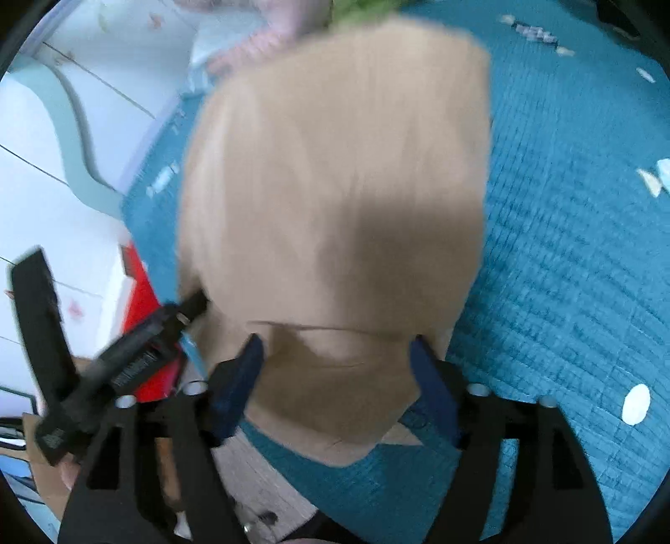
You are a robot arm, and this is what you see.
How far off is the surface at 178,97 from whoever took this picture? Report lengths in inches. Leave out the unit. 28.5
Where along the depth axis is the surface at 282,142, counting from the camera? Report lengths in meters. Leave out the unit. 0.118
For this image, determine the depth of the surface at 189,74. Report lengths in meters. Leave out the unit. 0.652
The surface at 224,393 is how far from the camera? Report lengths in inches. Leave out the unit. 2.8
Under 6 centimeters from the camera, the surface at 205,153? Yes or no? no
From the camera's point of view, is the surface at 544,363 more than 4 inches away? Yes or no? yes
